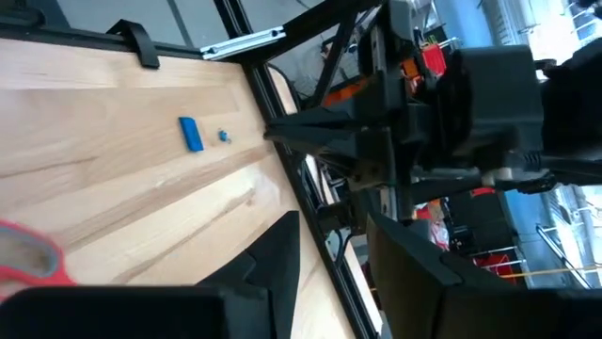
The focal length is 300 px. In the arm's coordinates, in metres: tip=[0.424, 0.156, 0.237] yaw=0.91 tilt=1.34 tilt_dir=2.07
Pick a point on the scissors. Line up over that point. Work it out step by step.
Scissors: pixel (55, 277)
Spot straight below the gripper: (5, 323)
Gap right in the picture ≈ 0.011 m
Gap up in the picture ≈ 0.034 m
Picture right, in the arm's axes = (cos(yaw), sin(yaw)) = (cos(0.91), sin(0.91)) = (0.614, 0.790)
Picture up, in the arm's axes = (-sin(yaw), cos(yaw)) = (-0.790, 0.614)
Move = gap right × picture right + gap up × picture up = 0.011 × (0.614, 0.790) + 0.034 × (-0.790, 0.614) = (-0.020, 0.030) m
New position = tip + move = (0.424, 0.156) + (-0.020, 0.030) = (0.404, 0.186) m
Distance to move = √((-0.020)² + 0.030²) = 0.036 m
Lined up before moving (within 0.02 m)? 0.036 ≥ 0.02, so no
